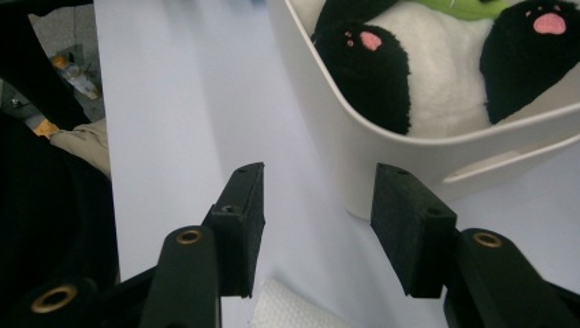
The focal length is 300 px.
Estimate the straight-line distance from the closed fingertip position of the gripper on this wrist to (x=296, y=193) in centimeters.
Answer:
14.7

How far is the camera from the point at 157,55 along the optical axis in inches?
13.77

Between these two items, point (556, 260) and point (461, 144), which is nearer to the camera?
point (461, 144)

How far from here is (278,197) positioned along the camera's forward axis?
25.9cm

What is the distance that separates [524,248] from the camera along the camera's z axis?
0.22 meters

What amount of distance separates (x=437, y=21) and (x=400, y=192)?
0.461 feet

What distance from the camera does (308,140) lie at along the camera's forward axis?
27.9 cm

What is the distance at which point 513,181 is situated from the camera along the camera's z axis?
0.796 ft

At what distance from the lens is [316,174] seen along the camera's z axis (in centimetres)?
26.4

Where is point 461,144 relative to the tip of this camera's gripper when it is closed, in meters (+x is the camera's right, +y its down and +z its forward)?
(0.054, -0.014, -0.004)

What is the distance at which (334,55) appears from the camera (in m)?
0.14

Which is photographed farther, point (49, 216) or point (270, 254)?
point (49, 216)

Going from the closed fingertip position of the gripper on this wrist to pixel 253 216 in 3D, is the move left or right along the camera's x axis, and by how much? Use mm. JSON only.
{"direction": "left", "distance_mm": 19}

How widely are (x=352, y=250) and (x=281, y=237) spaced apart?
58 mm

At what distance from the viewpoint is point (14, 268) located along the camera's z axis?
0.29m

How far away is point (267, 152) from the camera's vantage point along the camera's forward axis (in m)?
0.28

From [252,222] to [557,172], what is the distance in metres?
0.28

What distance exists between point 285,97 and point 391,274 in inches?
7.43

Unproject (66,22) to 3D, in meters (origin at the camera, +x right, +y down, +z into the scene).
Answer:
(-1.123, -0.711, 1.481)

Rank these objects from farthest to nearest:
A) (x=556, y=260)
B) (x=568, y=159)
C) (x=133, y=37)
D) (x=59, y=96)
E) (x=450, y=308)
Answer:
1. (x=59, y=96)
2. (x=133, y=37)
3. (x=568, y=159)
4. (x=556, y=260)
5. (x=450, y=308)

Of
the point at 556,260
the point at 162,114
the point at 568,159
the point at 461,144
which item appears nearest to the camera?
the point at 461,144

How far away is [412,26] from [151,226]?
251mm

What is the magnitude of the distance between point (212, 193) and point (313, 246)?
101 millimetres

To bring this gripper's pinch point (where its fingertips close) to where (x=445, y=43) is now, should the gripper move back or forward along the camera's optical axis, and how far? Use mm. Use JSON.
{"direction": "forward", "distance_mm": 57}

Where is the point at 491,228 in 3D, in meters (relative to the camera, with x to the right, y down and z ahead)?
(0.156, 0.050, 0.229)

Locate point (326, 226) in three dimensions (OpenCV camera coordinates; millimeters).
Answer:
(30, 51, 244)

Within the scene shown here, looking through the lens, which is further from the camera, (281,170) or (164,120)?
(164,120)
